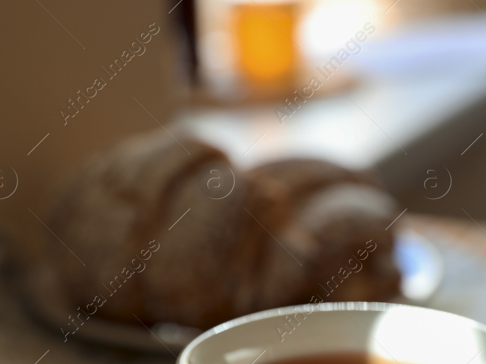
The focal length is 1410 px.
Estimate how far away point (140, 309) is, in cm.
55.8
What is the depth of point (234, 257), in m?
0.56
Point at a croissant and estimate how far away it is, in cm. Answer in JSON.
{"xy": [214, 234], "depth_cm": 55.0}
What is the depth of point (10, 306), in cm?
57.5
